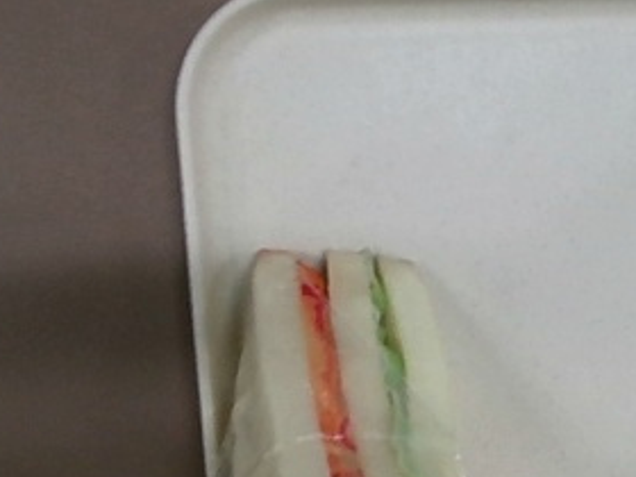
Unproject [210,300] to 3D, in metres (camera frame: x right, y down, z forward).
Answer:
(-0.031, 0.019, 0.261)

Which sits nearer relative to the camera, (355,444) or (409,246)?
(355,444)

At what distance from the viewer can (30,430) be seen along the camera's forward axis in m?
0.269

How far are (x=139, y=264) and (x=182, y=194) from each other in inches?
1.05

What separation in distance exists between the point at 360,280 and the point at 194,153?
0.195 feet

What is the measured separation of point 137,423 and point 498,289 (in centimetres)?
11.6

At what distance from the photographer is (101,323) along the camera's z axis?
0.876 feet

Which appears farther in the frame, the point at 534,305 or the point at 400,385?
the point at 534,305

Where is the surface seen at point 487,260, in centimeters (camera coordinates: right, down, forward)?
(5.1, 0.6, 26.1)

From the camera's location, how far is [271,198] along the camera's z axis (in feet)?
0.858

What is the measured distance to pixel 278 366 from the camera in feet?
0.758

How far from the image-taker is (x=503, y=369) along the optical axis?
0.263 m

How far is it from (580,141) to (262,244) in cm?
9.8

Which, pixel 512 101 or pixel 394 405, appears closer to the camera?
pixel 394 405

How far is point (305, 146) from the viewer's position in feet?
0.855

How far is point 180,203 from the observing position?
0.866 feet

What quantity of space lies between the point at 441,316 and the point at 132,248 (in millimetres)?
93

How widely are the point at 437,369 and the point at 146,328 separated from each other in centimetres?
8.7

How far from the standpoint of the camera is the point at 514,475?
26.4cm

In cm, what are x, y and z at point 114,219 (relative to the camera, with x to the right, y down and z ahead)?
(-5.8, -0.5, 26.5)

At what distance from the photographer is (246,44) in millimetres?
259
